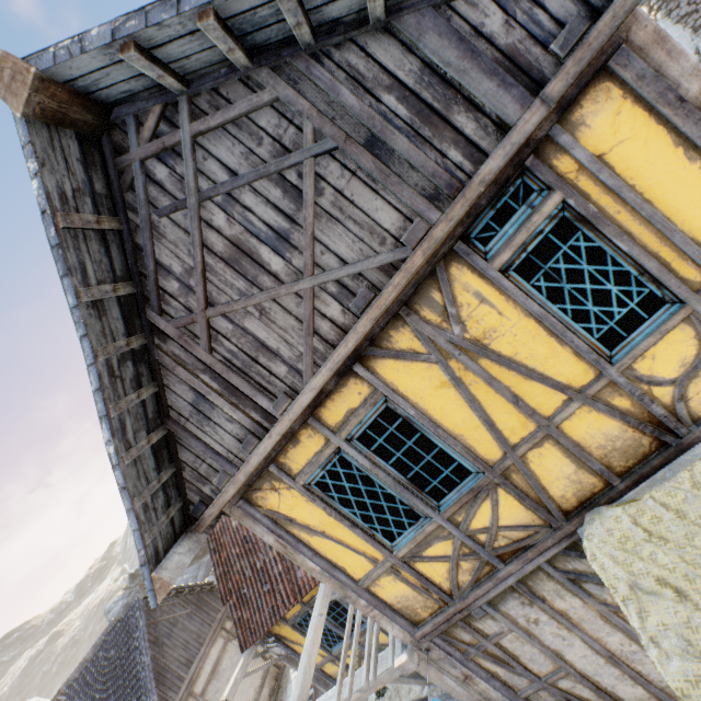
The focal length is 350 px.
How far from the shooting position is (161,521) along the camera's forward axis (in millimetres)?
3617

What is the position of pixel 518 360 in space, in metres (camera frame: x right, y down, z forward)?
(1.55, 0.10, 3.22)

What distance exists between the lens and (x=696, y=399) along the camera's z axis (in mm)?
3082

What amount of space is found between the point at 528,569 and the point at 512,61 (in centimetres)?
467

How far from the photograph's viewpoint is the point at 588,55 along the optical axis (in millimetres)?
2291

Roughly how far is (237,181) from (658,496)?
4.42 m

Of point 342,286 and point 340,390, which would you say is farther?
point 340,390

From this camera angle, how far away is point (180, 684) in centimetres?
1093

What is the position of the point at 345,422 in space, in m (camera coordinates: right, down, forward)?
(-0.05, 0.75, 3.68)

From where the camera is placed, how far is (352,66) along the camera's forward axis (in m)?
2.55

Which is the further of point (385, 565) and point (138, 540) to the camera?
point (385, 565)

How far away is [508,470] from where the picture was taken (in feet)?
11.7

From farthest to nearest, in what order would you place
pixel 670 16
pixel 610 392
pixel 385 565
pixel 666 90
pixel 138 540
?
pixel 670 16
pixel 385 565
pixel 138 540
pixel 610 392
pixel 666 90

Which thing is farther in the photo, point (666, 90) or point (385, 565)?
point (385, 565)

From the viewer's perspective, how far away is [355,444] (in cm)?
374

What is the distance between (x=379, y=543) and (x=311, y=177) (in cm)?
387

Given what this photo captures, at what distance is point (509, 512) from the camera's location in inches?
145

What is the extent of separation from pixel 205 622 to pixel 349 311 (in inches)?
583

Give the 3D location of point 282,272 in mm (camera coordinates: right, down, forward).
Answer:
(-600, -686, 3072)

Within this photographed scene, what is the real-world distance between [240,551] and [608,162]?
37.2 ft

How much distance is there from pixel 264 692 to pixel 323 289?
15504 mm

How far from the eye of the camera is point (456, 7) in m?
2.37

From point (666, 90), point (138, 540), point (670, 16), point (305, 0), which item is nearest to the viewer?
point (305, 0)
